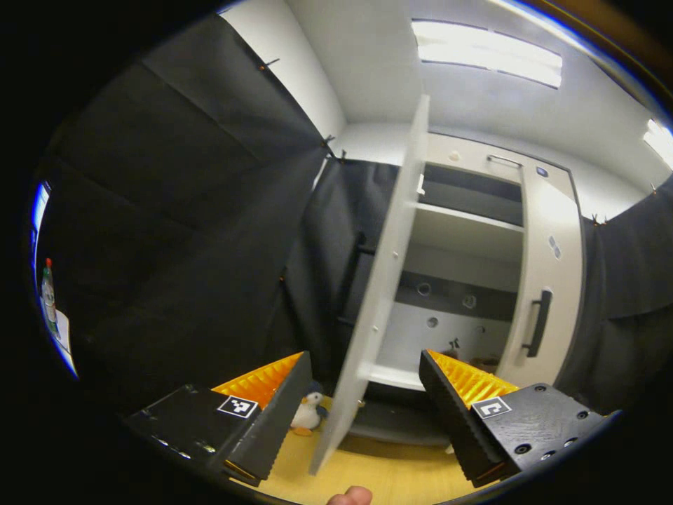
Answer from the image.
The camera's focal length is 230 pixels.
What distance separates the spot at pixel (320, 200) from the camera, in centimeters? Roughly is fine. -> It's roughly 111 cm from the lens.
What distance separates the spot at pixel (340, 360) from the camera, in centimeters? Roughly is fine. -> It's roughly 89 cm from the lens.
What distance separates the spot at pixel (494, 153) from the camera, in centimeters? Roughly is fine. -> It's roughly 45 cm from the lens.
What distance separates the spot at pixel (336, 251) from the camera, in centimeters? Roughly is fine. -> It's roughly 102 cm from the lens.
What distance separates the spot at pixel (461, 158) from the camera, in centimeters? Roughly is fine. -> It's roughly 47 cm from the lens.
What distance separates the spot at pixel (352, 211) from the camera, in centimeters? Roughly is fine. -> It's roughly 105 cm from the lens.
